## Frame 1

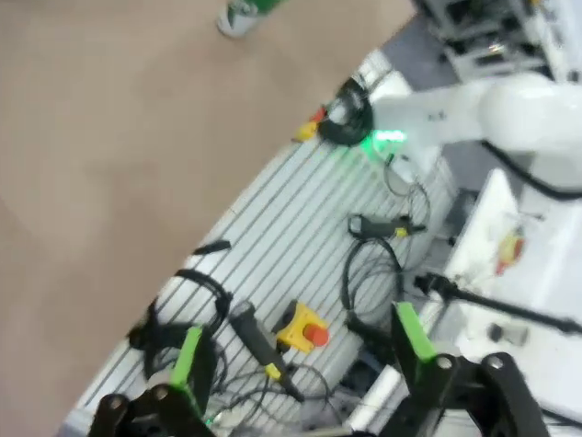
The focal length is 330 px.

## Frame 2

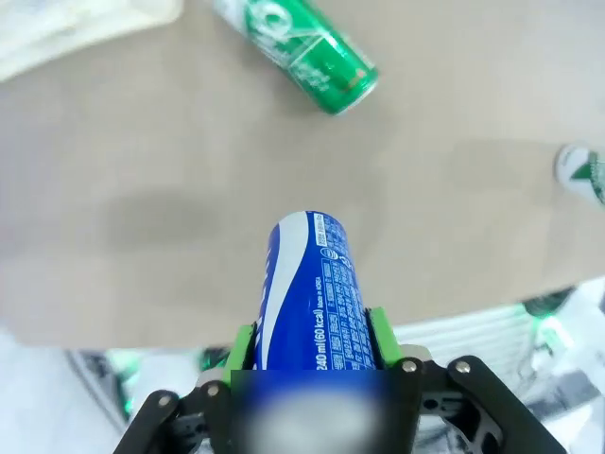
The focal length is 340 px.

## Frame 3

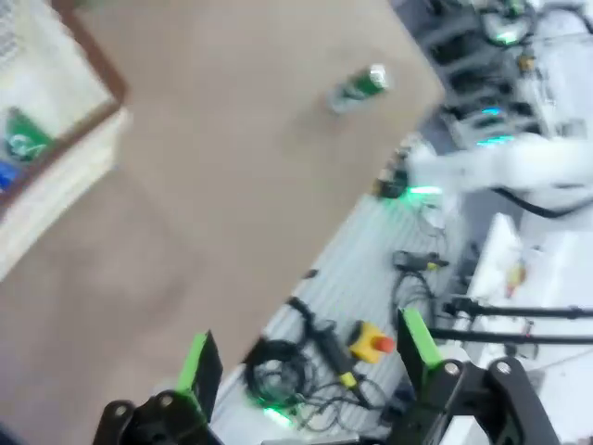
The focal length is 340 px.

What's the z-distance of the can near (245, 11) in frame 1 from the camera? 35.2 centimetres
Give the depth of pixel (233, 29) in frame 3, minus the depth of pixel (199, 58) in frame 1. 15.1 centimetres
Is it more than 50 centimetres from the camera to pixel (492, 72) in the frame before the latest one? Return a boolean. false
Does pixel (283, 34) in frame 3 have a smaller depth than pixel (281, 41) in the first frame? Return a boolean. false
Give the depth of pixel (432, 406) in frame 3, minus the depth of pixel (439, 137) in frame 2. -21.6 centimetres
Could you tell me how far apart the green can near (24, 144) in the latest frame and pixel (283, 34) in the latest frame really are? 54.6 centimetres
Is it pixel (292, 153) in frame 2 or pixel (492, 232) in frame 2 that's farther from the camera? pixel (492, 232) in frame 2
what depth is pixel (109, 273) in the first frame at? 35.9 centimetres
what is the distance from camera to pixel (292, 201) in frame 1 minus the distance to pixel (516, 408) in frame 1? 54.1 centimetres
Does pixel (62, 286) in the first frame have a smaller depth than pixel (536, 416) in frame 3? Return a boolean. false
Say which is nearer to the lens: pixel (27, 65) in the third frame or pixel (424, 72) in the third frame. pixel (27, 65) in the third frame
